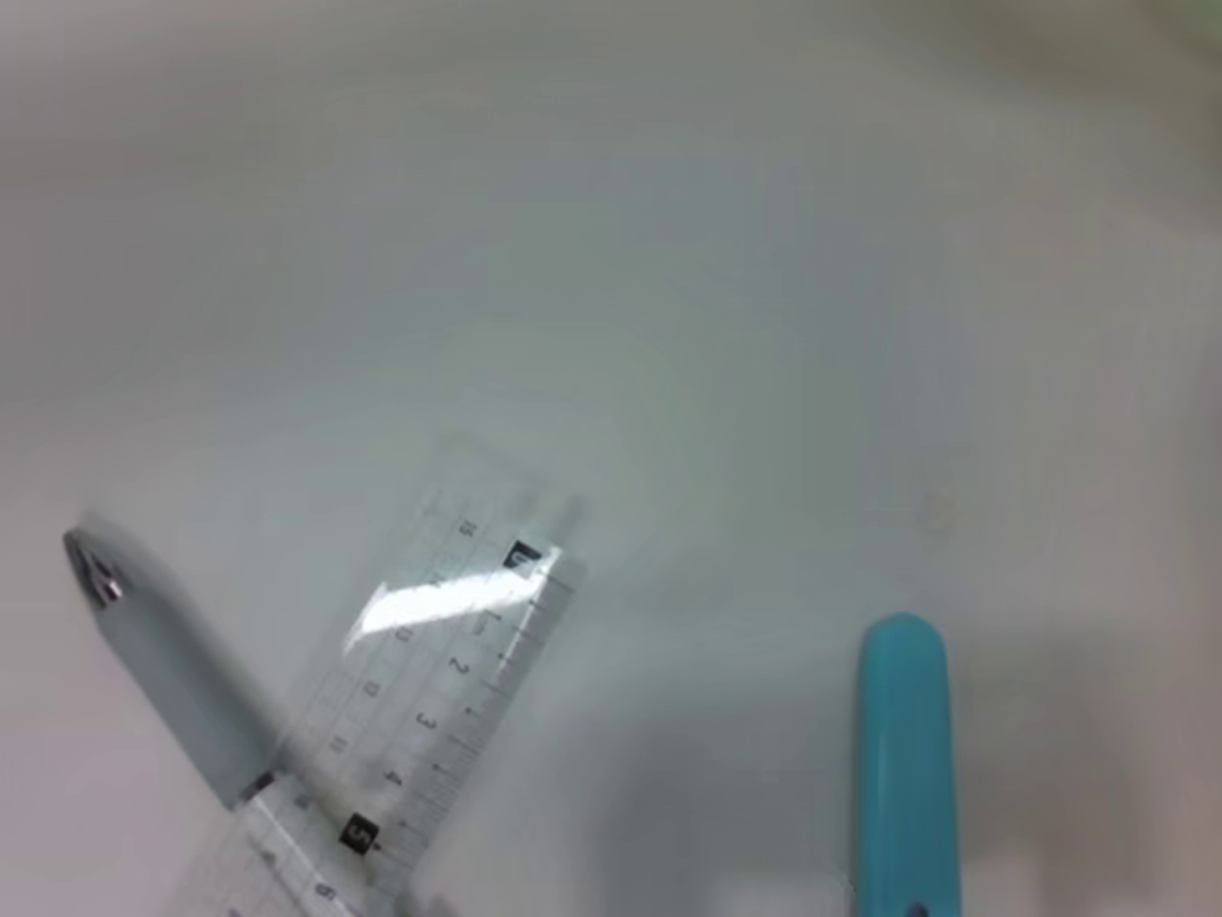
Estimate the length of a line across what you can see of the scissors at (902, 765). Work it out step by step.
True size: about 1.6 cm
Opposite edges: (854, 765), (951, 765)
Apparent size = 951 - 854 = 97 px
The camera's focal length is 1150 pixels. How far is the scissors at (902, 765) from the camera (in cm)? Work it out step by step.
Distance = focal length * true size / apparent size = 1150 * 1.6 / 97 = 19.0 cm
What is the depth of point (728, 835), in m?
0.198
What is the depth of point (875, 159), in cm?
23.4
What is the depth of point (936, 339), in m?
0.225
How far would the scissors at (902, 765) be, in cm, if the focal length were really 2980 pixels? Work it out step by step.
Distance = focal length * true size / apparent size = 2980 * 1.6 / 97 = 49.2 cm
